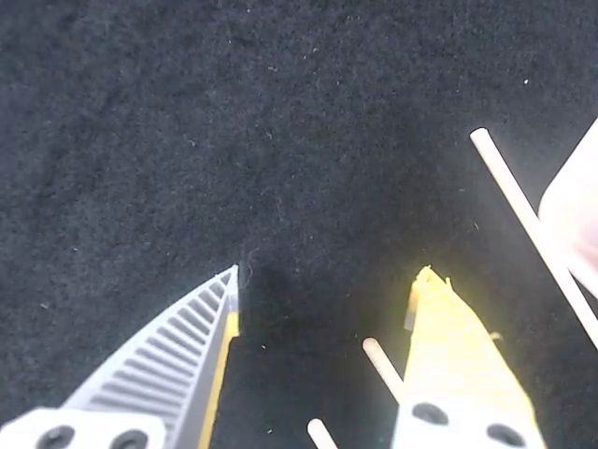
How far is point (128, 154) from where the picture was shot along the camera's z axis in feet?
0.453

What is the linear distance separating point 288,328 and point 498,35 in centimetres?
13.9

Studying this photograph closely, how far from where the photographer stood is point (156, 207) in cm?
14.0

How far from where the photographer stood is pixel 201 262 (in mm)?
144

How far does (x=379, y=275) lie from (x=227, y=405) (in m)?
0.071

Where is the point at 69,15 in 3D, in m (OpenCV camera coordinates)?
(-0.069, -0.064, 0.134)

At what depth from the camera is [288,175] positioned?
0.150 metres

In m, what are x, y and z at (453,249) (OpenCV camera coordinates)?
(0.064, 0.012, 0.165)

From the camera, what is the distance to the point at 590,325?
0.177 meters

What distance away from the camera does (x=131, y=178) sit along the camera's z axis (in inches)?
5.44

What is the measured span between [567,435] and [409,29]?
0.179m

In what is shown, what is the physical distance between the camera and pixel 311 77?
0.152 metres

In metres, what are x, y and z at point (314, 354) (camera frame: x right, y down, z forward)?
(0.009, 0.048, 0.153)

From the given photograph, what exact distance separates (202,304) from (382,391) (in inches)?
3.64

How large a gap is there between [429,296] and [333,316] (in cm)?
4.5

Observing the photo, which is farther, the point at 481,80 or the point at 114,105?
the point at 481,80

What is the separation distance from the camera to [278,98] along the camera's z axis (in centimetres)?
14.9

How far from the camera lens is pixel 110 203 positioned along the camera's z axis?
137 mm

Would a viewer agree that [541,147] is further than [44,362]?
Yes

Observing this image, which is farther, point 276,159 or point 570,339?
point 570,339

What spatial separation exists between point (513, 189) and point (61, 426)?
0.168m
